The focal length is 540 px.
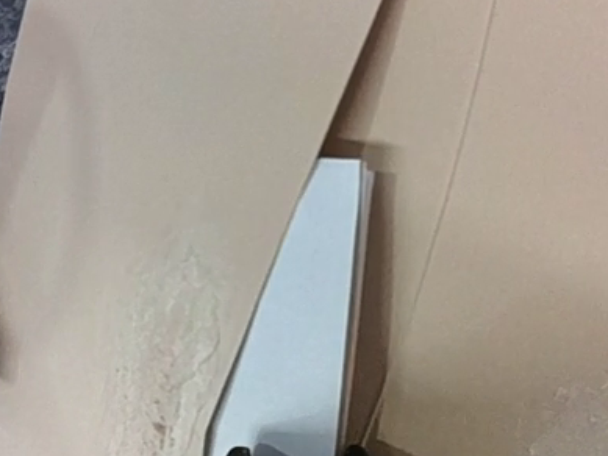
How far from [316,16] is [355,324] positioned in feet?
0.182

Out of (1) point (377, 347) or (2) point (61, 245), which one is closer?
(1) point (377, 347)

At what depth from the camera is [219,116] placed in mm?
100

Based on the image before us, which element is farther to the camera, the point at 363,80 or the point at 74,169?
the point at 74,169

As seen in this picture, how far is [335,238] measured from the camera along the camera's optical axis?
0.302 feet

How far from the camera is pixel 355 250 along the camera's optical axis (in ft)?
0.298

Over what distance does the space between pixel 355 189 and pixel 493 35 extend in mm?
36

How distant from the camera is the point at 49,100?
116 millimetres

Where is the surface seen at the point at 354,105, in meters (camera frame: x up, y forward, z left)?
(0.021, 0.091, -0.009)

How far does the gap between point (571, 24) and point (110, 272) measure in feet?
0.342

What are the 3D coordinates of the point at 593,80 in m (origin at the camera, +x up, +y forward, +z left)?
(0.024, 0.079, -0.049)

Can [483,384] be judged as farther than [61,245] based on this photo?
No

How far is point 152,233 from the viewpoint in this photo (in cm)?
10.7

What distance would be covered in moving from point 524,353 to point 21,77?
0.130 m

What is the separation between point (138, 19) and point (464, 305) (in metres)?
0.087

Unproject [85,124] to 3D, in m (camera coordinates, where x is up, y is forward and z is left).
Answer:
(0.023, 0.112, 0.049)

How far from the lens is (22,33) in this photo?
0.120 m

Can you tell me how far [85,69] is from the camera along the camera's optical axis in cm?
11.1

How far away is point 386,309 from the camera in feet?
0.301

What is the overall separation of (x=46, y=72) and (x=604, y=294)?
12.8 centimetres

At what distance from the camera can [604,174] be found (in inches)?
3.13
